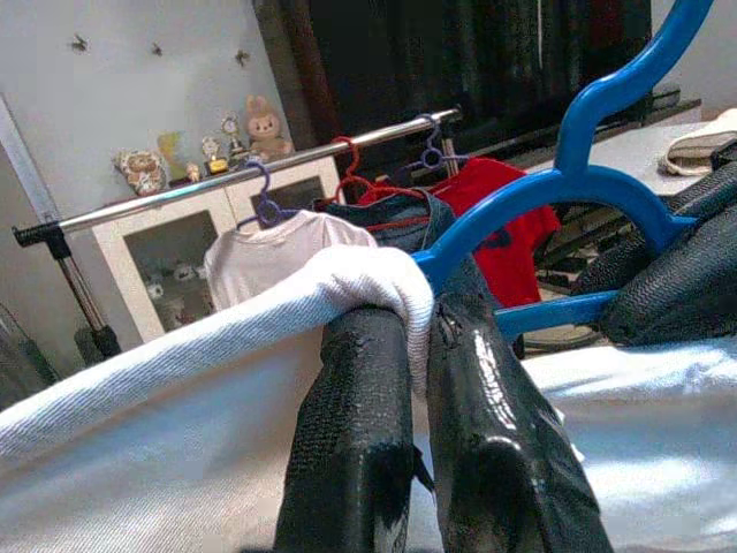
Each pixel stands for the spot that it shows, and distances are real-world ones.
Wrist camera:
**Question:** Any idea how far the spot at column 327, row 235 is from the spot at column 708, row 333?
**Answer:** 680 millimeters

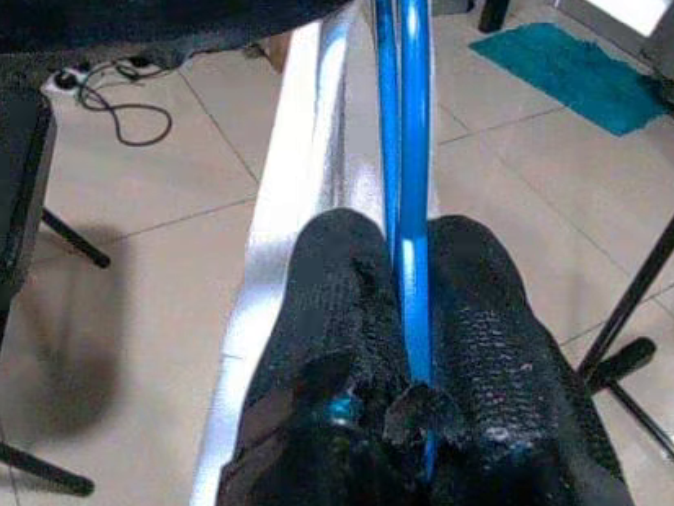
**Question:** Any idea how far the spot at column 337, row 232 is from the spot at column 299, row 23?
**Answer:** 40 millimeters

